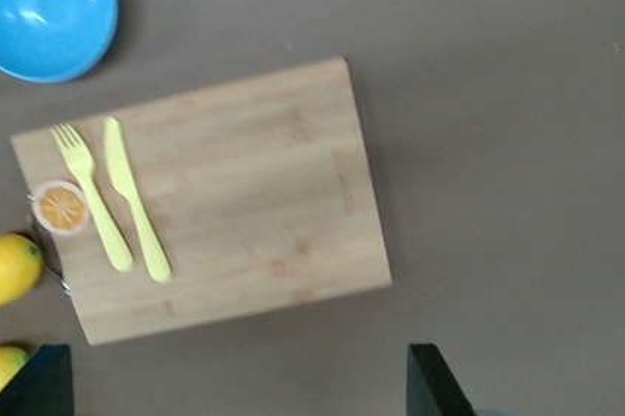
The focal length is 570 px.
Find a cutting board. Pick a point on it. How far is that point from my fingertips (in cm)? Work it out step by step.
Where the fingertips would meet: pixel (240, 356), depth ≈ 16.4 cm
Cutting board: pixel (250, 165), depth ≈ 55.3 cm
Ahead = object depth − fingertip depth = 55.3 − 16.4 = 38.9 cm
Right of the fingertips ≈ -1.5 cm
Down from the fingertips ≈ -3.9 cm
Distance = √(ahead² + right² + down²) = √(38.9² + (-1.5)² + (-3.9)²) = 39.1 cm
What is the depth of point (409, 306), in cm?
60.4
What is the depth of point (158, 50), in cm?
53.8
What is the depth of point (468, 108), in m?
0.55
